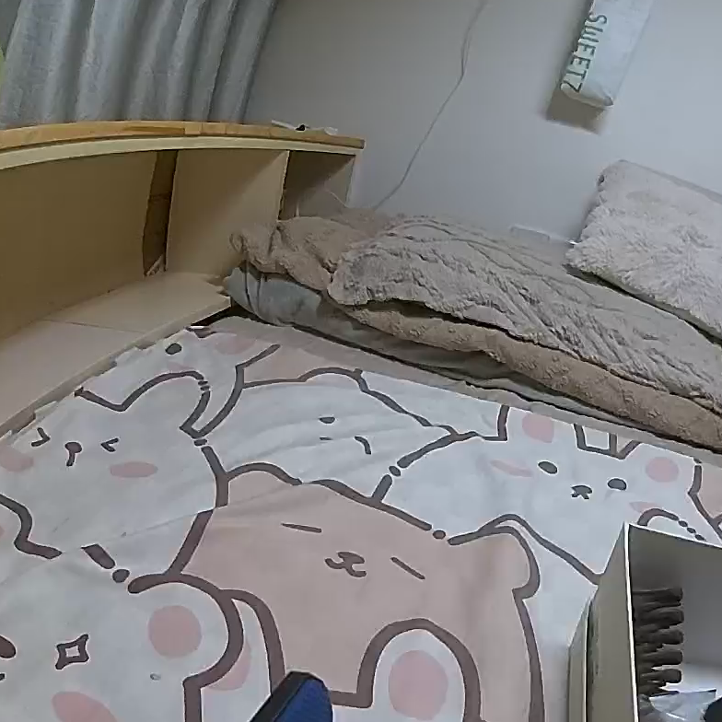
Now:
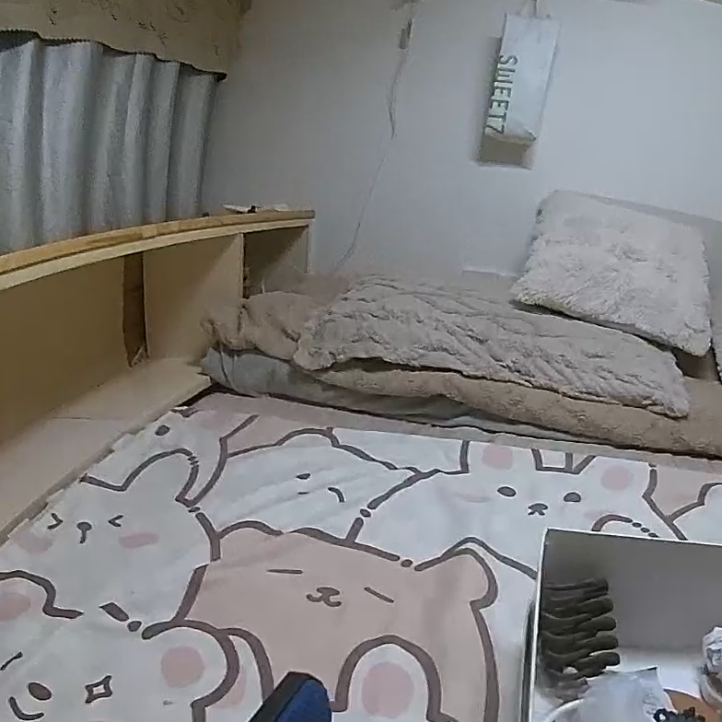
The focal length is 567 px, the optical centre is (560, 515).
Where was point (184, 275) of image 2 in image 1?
[218, 186]
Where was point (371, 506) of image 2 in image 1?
[401, 463]
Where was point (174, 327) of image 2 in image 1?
[199, 240]
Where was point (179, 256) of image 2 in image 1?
[217, 164]
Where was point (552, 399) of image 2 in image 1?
[599, 374]
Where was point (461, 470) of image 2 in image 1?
[499, 436]
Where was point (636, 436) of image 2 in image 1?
[682, 427]
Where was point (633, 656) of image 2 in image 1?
[692, 673]
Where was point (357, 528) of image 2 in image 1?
[385, 487]
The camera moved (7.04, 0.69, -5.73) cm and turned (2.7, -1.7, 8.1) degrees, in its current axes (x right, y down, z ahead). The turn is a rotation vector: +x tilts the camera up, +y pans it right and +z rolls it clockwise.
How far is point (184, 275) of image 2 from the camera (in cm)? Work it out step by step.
In image 1: (218, 186)
Lens distortion: too large to triangulate
Estimated depth ≈ 84.8 cm
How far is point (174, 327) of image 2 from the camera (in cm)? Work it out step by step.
In image 1: (199, 240)
Lens distortion: too large to triangulate
Estimated depth ≈ 89.5 cm
